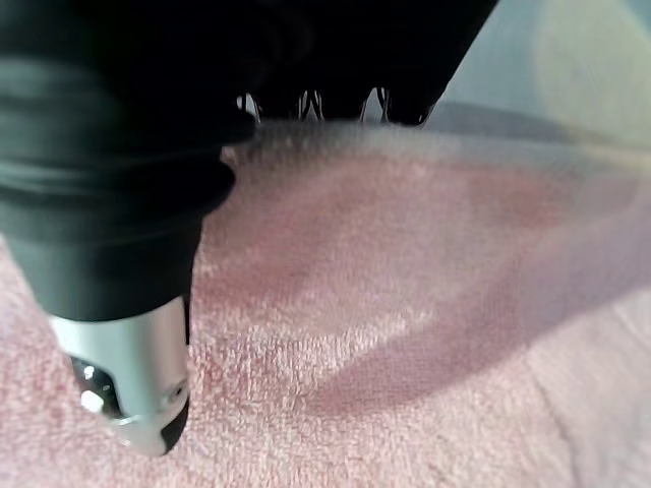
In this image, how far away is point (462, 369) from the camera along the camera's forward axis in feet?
0.430

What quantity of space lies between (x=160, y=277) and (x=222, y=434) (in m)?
0.075

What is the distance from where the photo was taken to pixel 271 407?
0.383 ft

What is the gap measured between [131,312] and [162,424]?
0.034 meters

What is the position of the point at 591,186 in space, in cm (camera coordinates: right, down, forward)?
(12.2, -3.1, 13.9)

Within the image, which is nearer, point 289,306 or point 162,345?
point 162,345

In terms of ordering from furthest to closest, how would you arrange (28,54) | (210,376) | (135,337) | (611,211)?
(611,211) > (210,376) > (135,337) > (28,54)

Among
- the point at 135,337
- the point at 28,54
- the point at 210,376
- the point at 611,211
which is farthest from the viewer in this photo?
the point at 611,211

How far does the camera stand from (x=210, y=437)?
0.364 ft

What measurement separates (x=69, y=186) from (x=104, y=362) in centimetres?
3.4

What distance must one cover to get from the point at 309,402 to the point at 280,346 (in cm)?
2.4

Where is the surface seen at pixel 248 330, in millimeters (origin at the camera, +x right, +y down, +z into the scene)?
(-22, 26, 116)

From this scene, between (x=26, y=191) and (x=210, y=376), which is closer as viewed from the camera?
(x=26, y=191)

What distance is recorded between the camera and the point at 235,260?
112 millimetres

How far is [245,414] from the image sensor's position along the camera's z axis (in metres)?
0.114

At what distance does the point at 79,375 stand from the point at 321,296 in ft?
0.247

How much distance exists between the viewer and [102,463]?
0.103 meters

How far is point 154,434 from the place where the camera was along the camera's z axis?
79 millimetres

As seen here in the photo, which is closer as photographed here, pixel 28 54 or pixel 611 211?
pixel 28 54

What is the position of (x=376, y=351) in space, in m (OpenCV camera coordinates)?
(0.026, 0.037, 0.126)

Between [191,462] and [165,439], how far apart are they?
0.116 feet

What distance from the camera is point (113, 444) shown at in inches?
4.13

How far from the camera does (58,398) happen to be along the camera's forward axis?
0.340 ft
